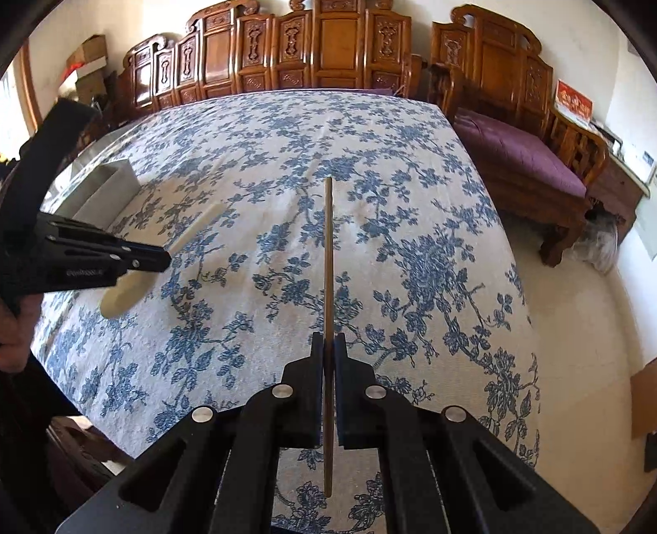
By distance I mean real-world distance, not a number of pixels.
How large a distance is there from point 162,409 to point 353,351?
0.139 m

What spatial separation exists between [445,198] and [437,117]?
0.349m

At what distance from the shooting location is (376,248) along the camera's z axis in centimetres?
21.2

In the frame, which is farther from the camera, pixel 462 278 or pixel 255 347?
pixel 462 278

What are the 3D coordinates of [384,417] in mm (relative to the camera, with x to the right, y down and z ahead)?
(17, 44, 65)

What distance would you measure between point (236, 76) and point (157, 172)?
1.221 metres

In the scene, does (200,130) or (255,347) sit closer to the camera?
(255,347)

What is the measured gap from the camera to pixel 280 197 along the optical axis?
10.27 inches

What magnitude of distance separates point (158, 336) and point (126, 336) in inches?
1.48

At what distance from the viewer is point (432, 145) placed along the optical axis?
0.359 meters

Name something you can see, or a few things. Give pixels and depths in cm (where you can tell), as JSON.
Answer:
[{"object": "purple-cushioned bench", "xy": [525, 159], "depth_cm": 60.1}, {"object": "brown wooden chopstick", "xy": [328, 255]}]

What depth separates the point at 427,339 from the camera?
0.528 feet

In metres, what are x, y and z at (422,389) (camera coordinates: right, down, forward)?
(0.059, 0.076, 0.139)

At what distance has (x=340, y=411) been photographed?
70 mm

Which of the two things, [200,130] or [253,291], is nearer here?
[253,291]

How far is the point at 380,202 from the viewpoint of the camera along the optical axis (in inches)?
9.99

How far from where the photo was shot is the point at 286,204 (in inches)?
9.91

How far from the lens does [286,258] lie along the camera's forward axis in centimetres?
20.8
